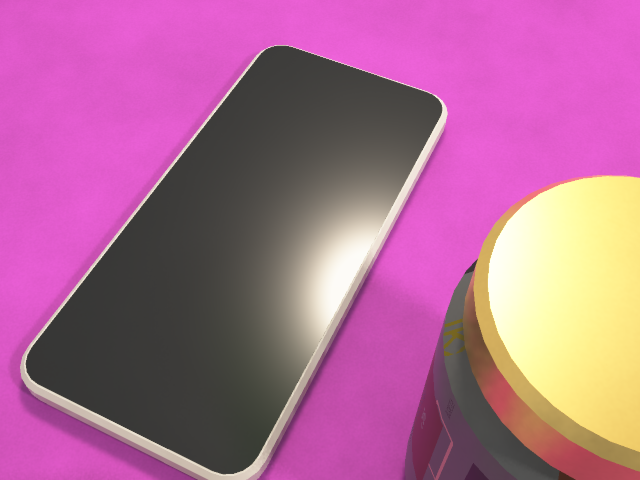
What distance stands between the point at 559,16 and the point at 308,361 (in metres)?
0.19

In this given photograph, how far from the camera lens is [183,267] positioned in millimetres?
230

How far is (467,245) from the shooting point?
9.70 inches

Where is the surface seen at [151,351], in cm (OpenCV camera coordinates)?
(-4.7, 3.1, 21.4)

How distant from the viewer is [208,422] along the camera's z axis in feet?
0.66

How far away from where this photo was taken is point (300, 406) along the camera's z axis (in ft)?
0.70

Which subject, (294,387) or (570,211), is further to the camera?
(294,387)

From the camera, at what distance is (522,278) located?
127 mm

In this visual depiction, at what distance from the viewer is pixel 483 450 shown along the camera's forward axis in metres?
0.13

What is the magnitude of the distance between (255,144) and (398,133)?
4.9 cm

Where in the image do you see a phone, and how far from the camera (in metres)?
[239,266], 0.231 metres

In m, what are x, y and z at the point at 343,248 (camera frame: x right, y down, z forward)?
(0.007, 0.003, 0.235)

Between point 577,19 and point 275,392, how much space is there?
0.21 m

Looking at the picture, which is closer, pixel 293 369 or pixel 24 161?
pixel 293 369

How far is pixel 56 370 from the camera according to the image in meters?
0.21

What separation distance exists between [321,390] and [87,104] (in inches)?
5.58

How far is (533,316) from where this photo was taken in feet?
0.40
